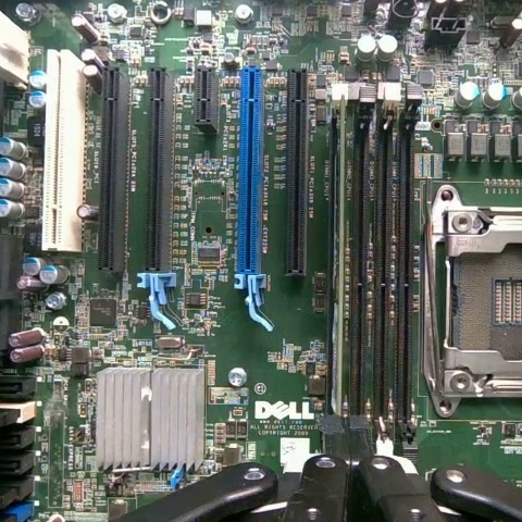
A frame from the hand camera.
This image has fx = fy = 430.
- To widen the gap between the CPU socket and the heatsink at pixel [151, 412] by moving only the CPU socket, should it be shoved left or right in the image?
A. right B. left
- A.
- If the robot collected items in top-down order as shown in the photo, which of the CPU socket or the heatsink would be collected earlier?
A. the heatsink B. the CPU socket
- B.
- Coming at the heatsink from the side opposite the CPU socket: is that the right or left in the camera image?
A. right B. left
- B.
